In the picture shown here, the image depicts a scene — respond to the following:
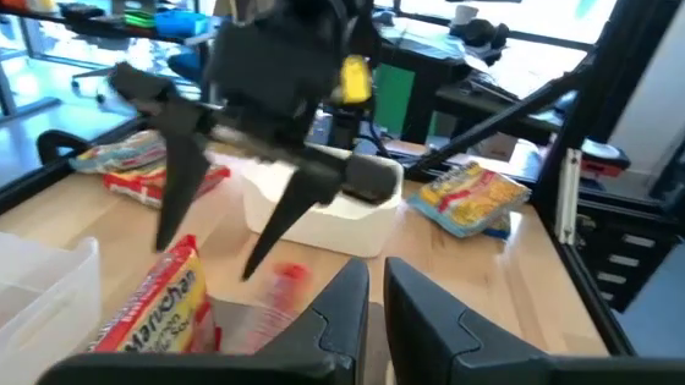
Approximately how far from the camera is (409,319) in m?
0.078

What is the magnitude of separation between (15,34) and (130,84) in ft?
15.167

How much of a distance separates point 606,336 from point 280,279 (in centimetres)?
37.2

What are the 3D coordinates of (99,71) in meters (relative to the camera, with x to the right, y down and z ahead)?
(-2.131, -1.061, 3.436)

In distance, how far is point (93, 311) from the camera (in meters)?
0.346

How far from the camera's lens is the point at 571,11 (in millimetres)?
3142

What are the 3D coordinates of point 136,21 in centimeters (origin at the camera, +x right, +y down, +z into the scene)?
(-100.1, -83.0, 191.0)

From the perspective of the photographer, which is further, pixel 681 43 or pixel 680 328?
pixel 681 43

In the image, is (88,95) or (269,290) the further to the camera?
(88,95)

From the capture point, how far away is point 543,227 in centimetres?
63.6

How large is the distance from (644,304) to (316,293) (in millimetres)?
2107

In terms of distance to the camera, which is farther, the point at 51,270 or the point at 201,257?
the point at 201,257

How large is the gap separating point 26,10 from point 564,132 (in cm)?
246.4

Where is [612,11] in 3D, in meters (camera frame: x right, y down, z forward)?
(0.376, -0.252, 0.560)

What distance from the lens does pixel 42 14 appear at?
1933mm

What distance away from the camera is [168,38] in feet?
6.305

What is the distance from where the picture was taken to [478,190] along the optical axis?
0.580 m

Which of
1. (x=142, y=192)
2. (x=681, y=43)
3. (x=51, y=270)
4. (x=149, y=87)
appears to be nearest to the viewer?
(x=149, y=87)

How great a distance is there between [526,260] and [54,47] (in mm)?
4436

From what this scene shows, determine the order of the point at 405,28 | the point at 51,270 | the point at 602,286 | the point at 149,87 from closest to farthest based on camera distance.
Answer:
the point at 149,87 → the point at 51,270 → the point at 602,286 → the point at 405,28

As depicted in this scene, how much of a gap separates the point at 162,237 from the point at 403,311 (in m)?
0.213

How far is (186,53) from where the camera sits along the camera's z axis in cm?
253.5

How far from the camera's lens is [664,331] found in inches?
68.41
